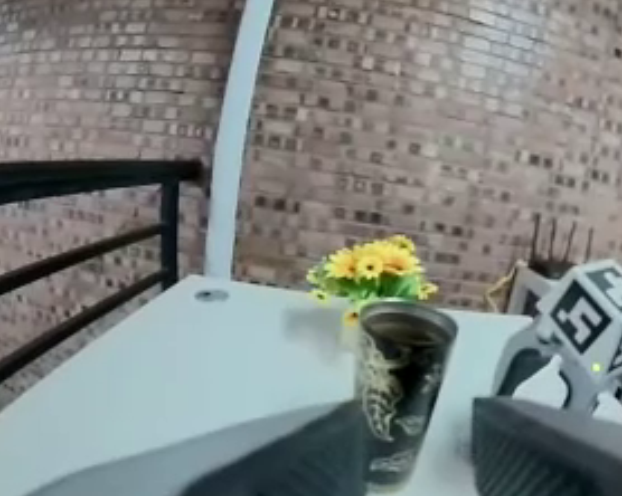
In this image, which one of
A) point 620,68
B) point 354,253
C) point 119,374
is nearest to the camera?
point 119,374

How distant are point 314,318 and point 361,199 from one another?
2.448ft

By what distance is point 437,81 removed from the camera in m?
1.112

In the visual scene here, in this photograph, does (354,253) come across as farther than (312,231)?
No

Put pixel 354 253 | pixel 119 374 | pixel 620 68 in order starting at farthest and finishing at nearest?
pixel 620 68 → pixel 354 253 → pixel 119 374

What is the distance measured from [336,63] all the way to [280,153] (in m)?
0.396

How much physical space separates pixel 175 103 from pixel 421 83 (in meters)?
0.952

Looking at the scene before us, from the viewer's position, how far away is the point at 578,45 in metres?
0.957

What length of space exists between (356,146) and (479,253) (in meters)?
0.652

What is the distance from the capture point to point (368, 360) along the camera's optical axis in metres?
0.242

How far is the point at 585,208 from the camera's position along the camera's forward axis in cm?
110.9

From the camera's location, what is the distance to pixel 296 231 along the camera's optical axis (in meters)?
1.327

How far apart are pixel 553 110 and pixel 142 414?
1.520 metres

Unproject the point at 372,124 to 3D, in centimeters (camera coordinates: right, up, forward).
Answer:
(21.6, 46.4, 119.0)

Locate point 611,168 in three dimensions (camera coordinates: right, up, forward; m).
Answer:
(1.263, 0.345, 1.046)

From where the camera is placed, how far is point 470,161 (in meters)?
1.158

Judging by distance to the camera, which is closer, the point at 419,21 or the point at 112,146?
the point at 419,21

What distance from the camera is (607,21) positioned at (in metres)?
0.896

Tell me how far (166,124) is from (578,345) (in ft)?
4.774

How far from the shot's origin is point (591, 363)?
226 millimetres

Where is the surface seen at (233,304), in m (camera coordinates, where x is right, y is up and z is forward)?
(-0.143, -0.104, 0.629)

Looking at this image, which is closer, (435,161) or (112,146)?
(435,161)

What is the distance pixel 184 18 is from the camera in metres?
1.192
